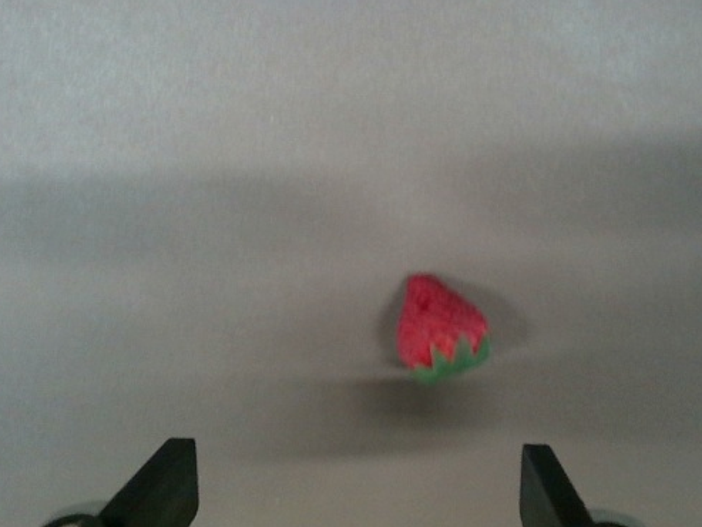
- the strawberry at (440,331) observed depth (cm): 17.7
- the spot at (342,390) observed depth (cm): 20.8
- the spot at (127,84) observed depth (cm): 18.9
- the spot at (585,23) observed depth (cm): 16.9
- the spot at (580,443) observed depth (cm): 20.4
- the spot at (603,492) observed depth (cm): 20.8
- farther from lens, the spot at (355,73) or the spot at (44,282): spot at (44,282)
